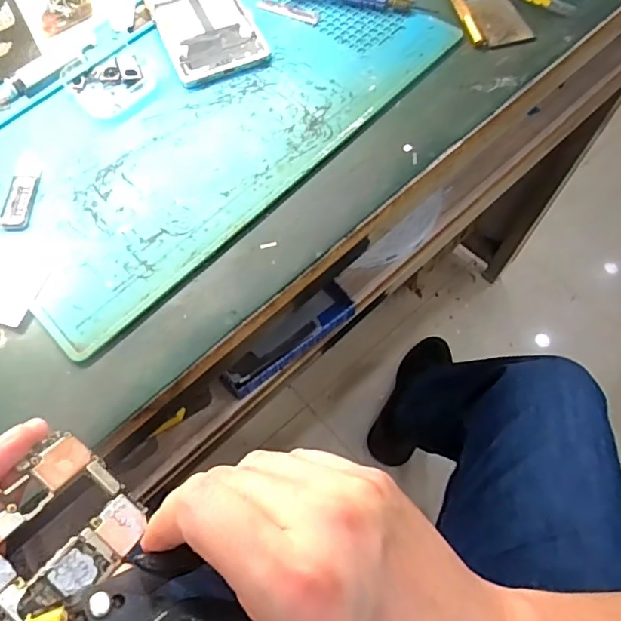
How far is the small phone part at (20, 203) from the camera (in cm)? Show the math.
Edge pixels: (26, 174), (11, 231)
Actual size ≈ 4.1 cm
Size in the image = √((26 - 11)² + (231 - 174)²) = 59 px
Focal length ≈ 520 px
Depth = focal length × actual size / size in the image = 520 × 4.1 / 59 = 36.1 cm
